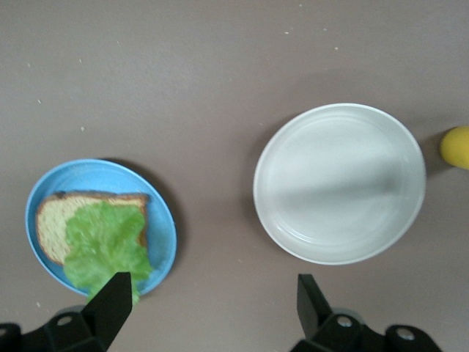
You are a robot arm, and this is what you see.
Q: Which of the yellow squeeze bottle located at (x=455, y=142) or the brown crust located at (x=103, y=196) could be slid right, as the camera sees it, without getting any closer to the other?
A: the yellow squeeze bottle
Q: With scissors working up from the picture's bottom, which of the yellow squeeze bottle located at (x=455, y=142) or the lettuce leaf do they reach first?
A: the lettuce leaf
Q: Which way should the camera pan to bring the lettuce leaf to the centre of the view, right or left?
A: left
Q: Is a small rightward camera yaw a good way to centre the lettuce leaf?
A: no
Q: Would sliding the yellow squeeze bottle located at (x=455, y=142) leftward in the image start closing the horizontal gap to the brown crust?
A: yes
